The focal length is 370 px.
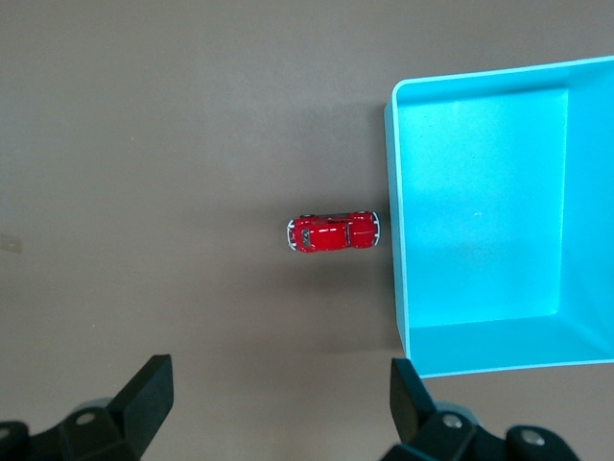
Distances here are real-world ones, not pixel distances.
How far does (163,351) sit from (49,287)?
0.18 m

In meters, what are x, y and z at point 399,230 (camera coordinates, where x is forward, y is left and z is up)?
(0.389, -0.094, 0.001)

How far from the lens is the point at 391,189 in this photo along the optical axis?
0.42 m

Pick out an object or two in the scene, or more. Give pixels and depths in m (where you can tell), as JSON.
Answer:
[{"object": "blue box", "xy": [398, 289]}, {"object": "red beetle toy", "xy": [333, 233], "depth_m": 0.440}]

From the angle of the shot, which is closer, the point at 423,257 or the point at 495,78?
the point at 495,78

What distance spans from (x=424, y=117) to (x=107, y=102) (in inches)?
15.23

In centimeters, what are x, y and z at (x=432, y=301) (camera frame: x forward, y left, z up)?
(50.2, -16.6, -9.3)

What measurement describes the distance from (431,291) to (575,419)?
301mm

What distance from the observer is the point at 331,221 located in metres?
0.45

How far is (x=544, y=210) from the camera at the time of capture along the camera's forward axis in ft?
1.54

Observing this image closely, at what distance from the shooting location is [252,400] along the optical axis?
542mm

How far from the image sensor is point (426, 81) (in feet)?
1.15

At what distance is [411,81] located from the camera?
0.35 m

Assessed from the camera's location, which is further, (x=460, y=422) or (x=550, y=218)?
(x=550, y=218)

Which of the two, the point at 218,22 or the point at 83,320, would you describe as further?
the point at 83,320

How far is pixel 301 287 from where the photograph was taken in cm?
50.2

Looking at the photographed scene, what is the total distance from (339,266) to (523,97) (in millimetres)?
304

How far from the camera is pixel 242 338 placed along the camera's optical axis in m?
0.52
